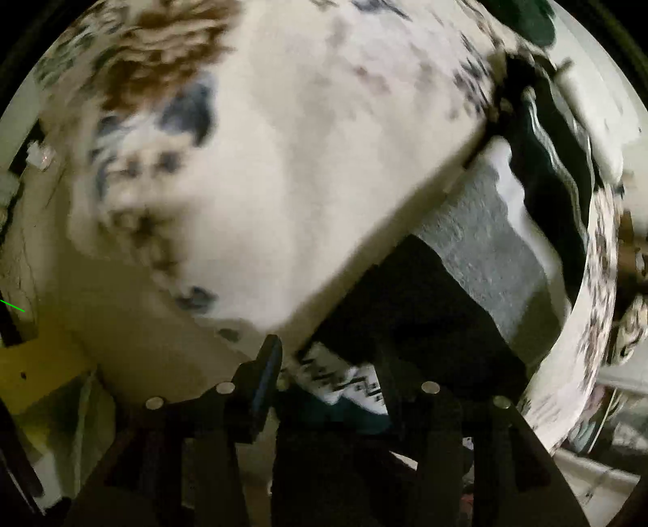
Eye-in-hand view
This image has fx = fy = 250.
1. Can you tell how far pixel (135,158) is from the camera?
Around 9.1 cm
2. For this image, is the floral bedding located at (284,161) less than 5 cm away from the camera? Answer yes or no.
No
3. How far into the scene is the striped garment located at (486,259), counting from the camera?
Around 12.8 cm
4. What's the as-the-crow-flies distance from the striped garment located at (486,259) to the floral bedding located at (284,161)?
Around 12.9 cm
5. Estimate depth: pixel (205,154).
Around 10.0 cm
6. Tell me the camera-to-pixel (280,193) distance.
Around 11.0 cm
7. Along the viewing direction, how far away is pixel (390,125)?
Around 11.3 cm
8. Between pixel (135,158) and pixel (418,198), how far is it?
Around 15.6 cm
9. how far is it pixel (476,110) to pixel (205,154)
Around 18.2 cm
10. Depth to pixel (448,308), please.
Around 12.0 cm
